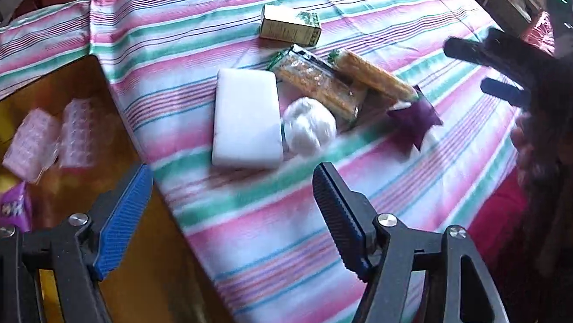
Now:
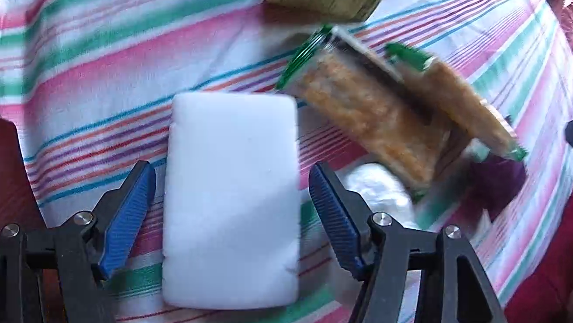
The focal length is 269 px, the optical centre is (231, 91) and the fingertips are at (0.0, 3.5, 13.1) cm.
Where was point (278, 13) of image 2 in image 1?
[267, 42]
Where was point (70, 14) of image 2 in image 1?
[150, 37]
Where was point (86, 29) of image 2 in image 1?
[162, 45]
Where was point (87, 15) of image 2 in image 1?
[161, 39]
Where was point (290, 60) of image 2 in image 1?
[272, 60]
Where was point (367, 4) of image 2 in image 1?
[314, 34]
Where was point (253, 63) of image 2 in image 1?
[254, 64]
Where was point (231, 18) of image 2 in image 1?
[243, 44]
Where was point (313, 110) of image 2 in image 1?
[285, 82]
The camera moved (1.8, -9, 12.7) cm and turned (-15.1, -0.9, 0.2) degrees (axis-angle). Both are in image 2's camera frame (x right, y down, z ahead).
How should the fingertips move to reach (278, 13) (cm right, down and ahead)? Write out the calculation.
Same point in image 1: (267, 42)
Lens distortion: small
Without the rotation = (267, 42) rotated by (15.1, 0.9, -0.2) degrees = (274, -37)
Shift in y = -37 − 13 = -50 px
Pixels from centre = -37 − 91 = -128 px
Depth = (focal length × move down − pixels from centre × move ahead) ÷ shift = (269 × (-9) − (-128) × 12.7) ÷ (-50) = (-2421 − (-1625.6)) ÷ (-50) = -795.4 ÷ (-50) = 15.9 cm
Right of the camera ≈ 2.9 cm
Down from the camera ≈ -4.8 cm
Offset = (right, down, depth) − fingertips = (2.9, -4.8, 15.9) − (0.0, 3.5, 13.1) = (2.9, -8.3, 2.8) cm
Is that point where the fingertips would close? no
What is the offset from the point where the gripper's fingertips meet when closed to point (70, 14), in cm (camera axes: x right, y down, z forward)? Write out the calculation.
Same point in image 1: (150, 37)
Lens distortion: too large to triangulate
Depth ≈ 15.5 cm
Right of the camera ≈ -11.0 cm
Down from the camera ≈ -5.3 cm
Offset = (right, down, depth) − fingertips = (-11.0, -5.3, 15.5) − (0.0, 3.5, 13.1) = (-11.0, -8.8, 2.4) cm
Is that point where the fingertips would close? no
